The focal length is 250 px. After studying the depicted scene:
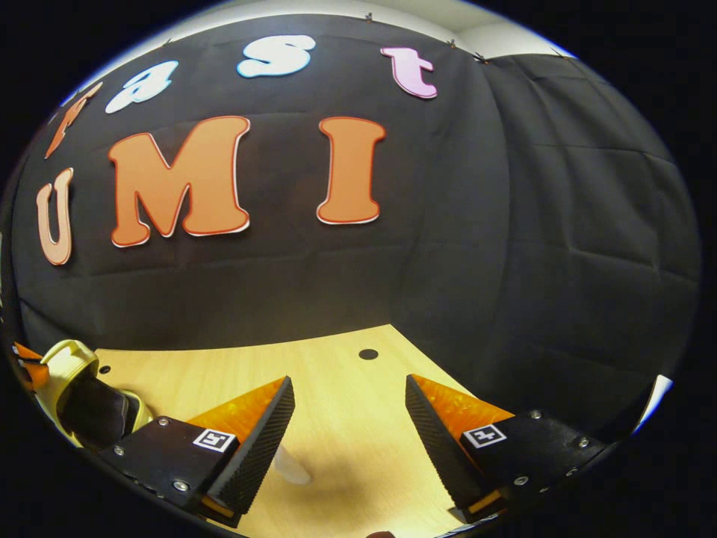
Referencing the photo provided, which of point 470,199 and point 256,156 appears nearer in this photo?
point 256,156

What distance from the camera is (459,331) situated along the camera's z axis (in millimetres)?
755

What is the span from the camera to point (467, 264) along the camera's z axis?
697 mm

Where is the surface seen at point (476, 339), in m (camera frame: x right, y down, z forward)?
(0.415, 0.272, 0.726)

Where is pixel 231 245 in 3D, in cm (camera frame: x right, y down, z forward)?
(-28.9, -6.4, 49.2)

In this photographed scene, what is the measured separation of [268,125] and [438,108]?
0.520 meters

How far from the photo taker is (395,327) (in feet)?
2.612

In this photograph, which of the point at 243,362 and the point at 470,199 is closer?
the point at 243,362

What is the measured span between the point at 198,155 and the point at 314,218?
1.081ft

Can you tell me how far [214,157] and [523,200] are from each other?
31.86 inches

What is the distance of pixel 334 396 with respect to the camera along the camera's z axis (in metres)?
0.443

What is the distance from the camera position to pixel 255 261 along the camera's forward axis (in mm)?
530

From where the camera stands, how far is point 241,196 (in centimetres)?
46.0

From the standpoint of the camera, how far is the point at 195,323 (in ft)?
1.717

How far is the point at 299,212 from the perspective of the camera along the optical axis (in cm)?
52.8

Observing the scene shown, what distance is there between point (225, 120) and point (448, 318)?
91.5cm

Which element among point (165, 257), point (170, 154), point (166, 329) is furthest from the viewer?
point (166, 329)

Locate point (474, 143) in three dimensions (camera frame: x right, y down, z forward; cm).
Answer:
(37.3, -45.0, 59.3)

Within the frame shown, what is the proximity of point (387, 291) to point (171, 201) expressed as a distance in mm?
648

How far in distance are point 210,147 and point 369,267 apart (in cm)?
53.6

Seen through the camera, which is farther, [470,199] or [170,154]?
[470,199]

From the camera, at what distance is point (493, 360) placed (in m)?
0.691

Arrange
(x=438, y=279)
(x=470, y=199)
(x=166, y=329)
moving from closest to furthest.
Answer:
(x=166, y=329) → (x=470, y=199) → (x=438, y=279)
